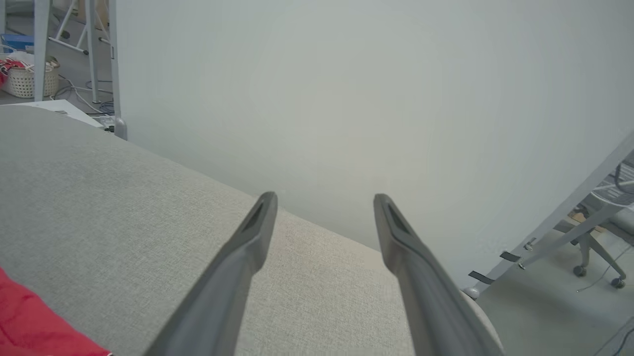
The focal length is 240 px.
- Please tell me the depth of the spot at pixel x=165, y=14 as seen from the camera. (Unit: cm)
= 57.3
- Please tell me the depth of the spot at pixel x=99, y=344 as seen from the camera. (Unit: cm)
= 20.9
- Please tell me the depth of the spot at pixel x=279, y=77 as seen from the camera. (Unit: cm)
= 55.3
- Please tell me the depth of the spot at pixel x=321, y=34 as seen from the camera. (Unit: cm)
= 49.2
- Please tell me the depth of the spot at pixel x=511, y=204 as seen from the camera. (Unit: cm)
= 52.5
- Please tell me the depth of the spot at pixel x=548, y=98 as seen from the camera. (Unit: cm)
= 42.9
